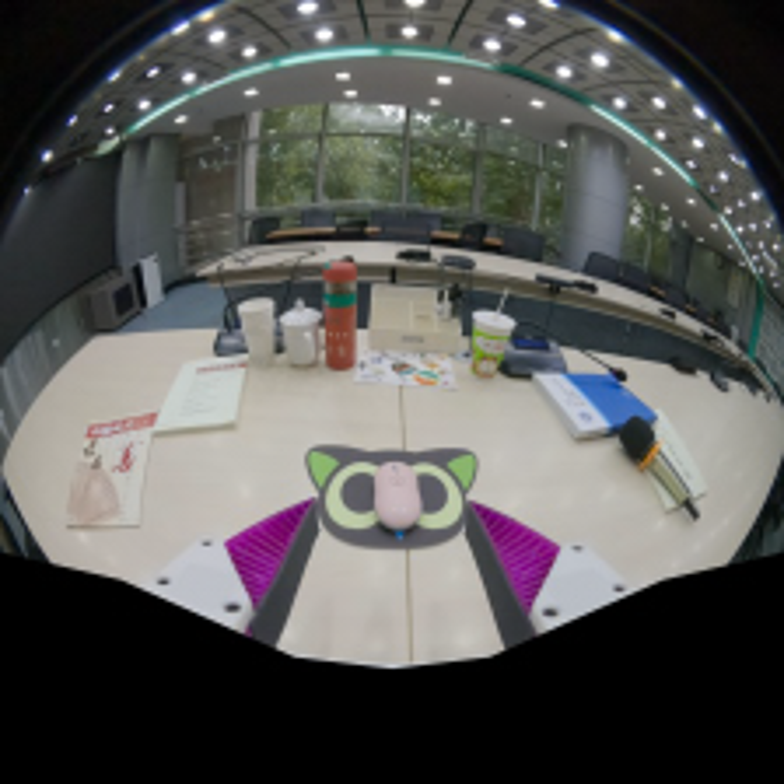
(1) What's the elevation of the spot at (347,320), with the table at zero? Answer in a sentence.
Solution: The spot at (347,320) is 112 millimetres above the table.
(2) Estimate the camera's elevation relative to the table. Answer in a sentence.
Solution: The camera is 341 millimetres above the table.
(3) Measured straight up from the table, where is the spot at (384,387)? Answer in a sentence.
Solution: The spot at (384,387) is 0 millimetres above the table.
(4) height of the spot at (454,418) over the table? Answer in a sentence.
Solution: Measured up from the table, the spot at (454,418) is at 0 millimetres.
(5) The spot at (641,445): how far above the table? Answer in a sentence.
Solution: The spot at (641,445) is 50 millimetres above the table.
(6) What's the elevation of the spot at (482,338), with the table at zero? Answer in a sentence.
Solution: The spot at (482,338) is 98 millimetres above the table.
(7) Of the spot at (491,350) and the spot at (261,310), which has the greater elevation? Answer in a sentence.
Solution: The one that's higher is the spot at (261,310).
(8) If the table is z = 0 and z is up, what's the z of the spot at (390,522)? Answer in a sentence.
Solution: The spot at (390,522) is 22 millimetres above the table.
